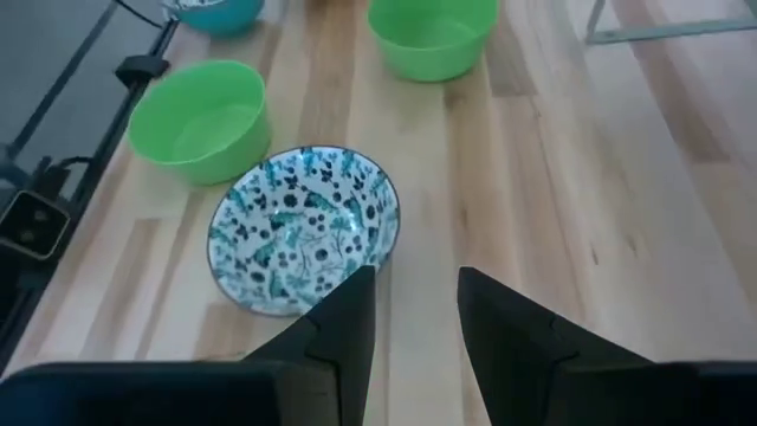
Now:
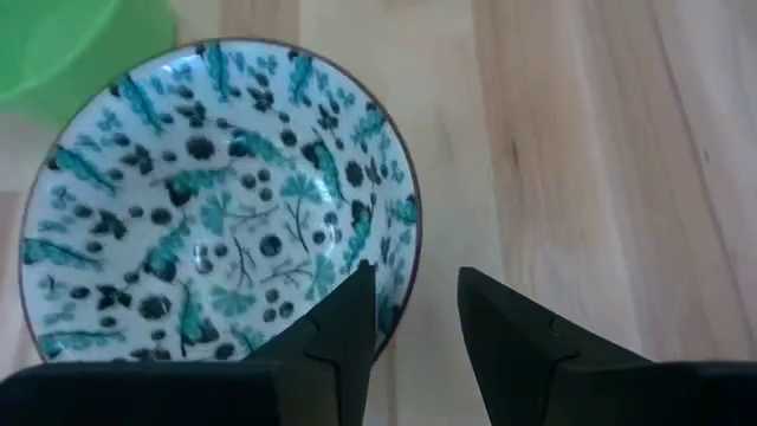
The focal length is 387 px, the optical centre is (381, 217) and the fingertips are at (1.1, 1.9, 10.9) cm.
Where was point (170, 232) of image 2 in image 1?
[268, 243]
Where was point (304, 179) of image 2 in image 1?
[343, 219]
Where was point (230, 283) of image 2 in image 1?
[297, 273]
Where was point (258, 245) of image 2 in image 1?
[314, 254]
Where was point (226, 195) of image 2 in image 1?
[299, 227]
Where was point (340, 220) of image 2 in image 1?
[361, 239]
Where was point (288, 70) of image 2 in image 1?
[341, 159]
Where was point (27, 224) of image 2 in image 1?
[214, 220]
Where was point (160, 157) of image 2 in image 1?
[270, 202]
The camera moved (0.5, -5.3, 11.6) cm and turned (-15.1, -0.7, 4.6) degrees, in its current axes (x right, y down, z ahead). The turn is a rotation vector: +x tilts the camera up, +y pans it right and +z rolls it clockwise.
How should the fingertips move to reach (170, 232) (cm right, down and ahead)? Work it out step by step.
Match in image 1: (268, 243)
Lens distortion: small
Without the rotation = (268, 243) rotated by (15.1, 0.7, -4.6) degrees = (270, 149)
Disparity in x = 270 - 170 = 100 px
Pixels from centre = 270 - 381 = -111 px
Depth = (focal length * move right - pixels from centre * move ahead) / disparity = (387 * 0.5 - (-111) * 11.6) / 100 = (193.5 - (-1287.6)) / 100 = 1481.1 / 100 = 14.8 cm
Right of the camera = (x - centre x) * depth / focal length = (170 - 381) * 14.8 / 387 = -8.1 cm
Down from the camera = (y - centre y) * depth / focal length = (232 - 217) * 14.8 / 387 = 0.6 cm
Offset = (right, down, depth) - fingertips = (-8.1, 0.6, 14.8) - (1.1, 1.9, 10.9) = (-9.2, -1.3, 3.9) cm
Between the fingers? no
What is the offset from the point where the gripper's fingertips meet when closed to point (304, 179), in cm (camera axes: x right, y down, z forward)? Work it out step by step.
Match in image 1: (343, 219)
Lens distortion: small
Without the rotation = (343, 219) rotated by (15.1, 0.7, -4.6) degrees = (343, 118)
Disparity in y = 118 - 179 = -61 px
Pixels from centre = 118 - 217 = -99 px
Depth = (focal length * move down - pixels from centre * move ahead) / disparity = (387 * (-5.3) - (-99) * 11.6) / (-61) = (-2051.1 - (-1148.4)) / (-61) = -902.7 / (-61) = 14.8 cm
Right of the camera = (x - centre x) * depth / focal length = (304 - 381) * 14.8 / 387 = -2.9 cm
Down from the camera = (y - centre y) * depth / focal length = (179 - 217) * 14.8 / 387 = -1.5 cm
Offset = (right, down, depth) - fingertips = (-2.9, -1.5, 14.8) - (1.1, 1.9, 10.9) = (-4.0, -3.4, 3.9) cm
Between the fingers? no
